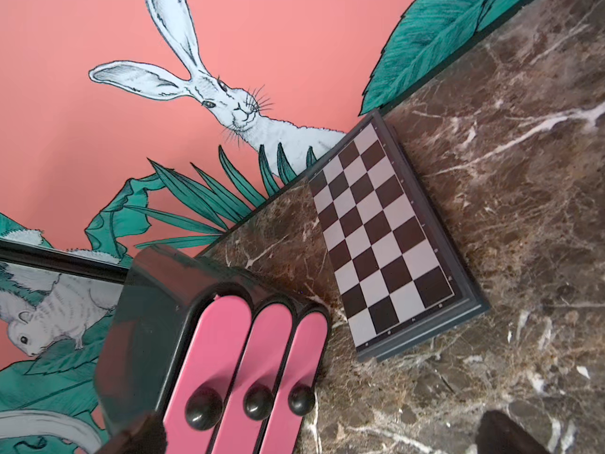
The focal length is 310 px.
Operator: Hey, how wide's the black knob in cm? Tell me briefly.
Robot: A gripper closing on the black knob needs an opening of about 3.1 cm.
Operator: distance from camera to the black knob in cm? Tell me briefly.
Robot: The z-distance from the camera to the black knob is 26.8 cm.
